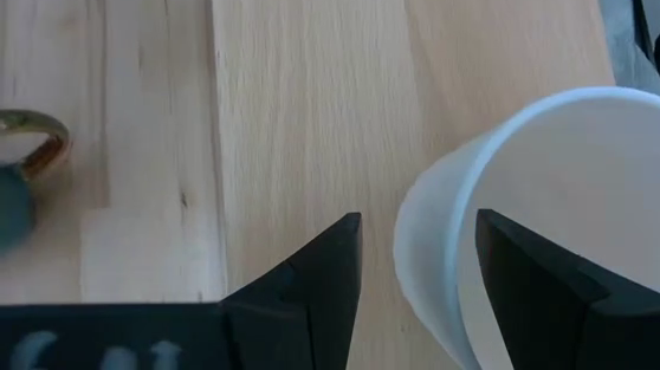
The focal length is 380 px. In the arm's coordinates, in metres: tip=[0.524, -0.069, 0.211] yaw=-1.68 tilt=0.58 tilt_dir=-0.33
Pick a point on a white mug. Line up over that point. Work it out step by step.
White mug: at (613, 168)
Where the gripper would land: (387, 233)
Offset right in the image ~ 0.076 m
Offset up in the image ~ 0.021 m
Image right, in the arm's axes = (cos(yaw), sin(yaw)) = (cos(-1.68), sin(-1.68)) = (-0.109, -0.994)
Image up, in the arm's axes = (-sin(yaw), cos(yaw)) = (0.994, -0.109)
Move = offset right * image right + offset up * image up = 0.076 * (-0.109, -0.994) + 0.021 * (0.994, -0.109) = (0.013, -0.078) m
Target = tip + move = (0.524, -0.069) + (0.013, -0.078) = (0.537, -0.147) m
Distance to move = sqrt(0.013**2 + (-0.078)**2) = 0.079 m
Lined up before moving (within 0.02 m)? 0.079 >= 0.02, so no
